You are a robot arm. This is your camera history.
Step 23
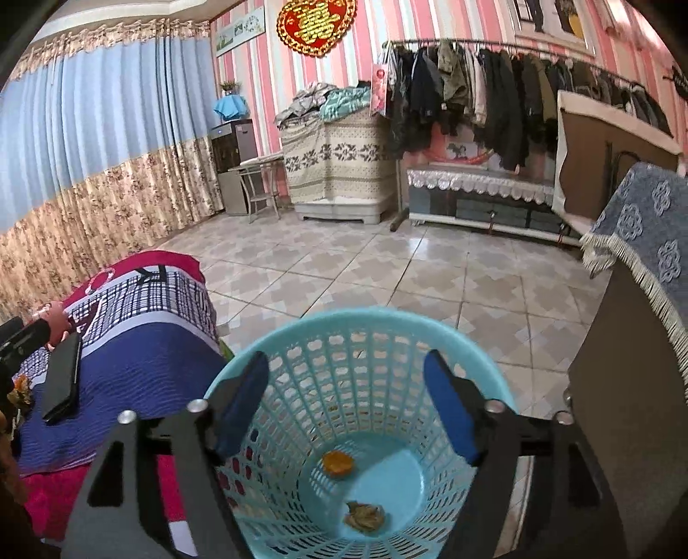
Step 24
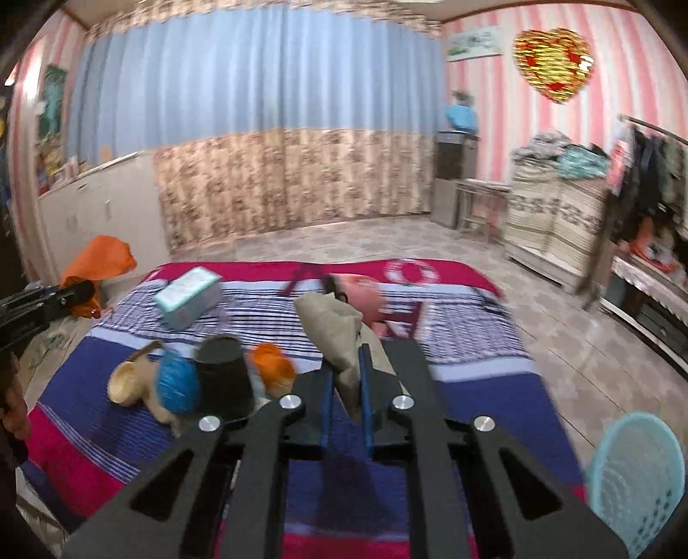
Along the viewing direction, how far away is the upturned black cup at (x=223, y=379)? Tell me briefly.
0.20 m, roughly.
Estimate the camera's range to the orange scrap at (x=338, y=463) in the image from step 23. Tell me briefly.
Depth: 0.32 m.
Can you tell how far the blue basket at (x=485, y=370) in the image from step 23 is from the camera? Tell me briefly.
Maybe 0.19 m.
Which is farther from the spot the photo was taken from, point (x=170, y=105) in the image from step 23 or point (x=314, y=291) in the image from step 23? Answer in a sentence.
Point (x=170, y=105) in the image from step 23, it's more distant.
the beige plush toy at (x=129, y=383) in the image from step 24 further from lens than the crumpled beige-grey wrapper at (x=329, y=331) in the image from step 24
Yes
